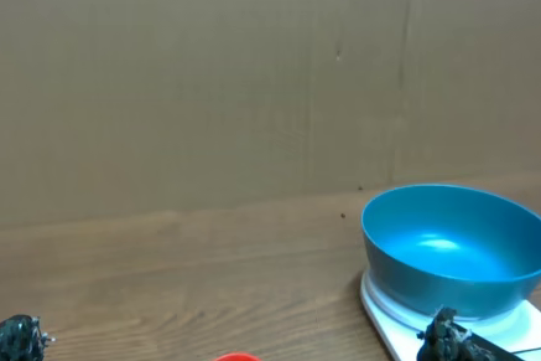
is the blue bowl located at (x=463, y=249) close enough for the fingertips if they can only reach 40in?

yes

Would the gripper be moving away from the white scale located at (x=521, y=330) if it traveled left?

yes

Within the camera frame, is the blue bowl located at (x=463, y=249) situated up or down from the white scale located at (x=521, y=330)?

up

